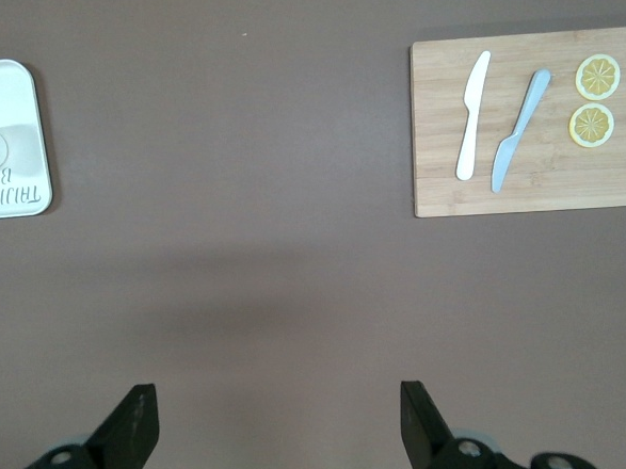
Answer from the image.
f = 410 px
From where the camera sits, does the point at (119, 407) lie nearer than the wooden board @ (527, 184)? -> yes
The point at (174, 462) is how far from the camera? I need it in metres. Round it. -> 0.65 metres
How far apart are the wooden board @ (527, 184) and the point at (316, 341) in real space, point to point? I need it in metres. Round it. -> 0.38 metres
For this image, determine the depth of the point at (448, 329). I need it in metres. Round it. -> 0.62 metres
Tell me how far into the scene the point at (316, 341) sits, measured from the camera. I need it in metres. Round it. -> 0.62 metres
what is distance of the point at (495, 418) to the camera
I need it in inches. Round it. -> 25 inches
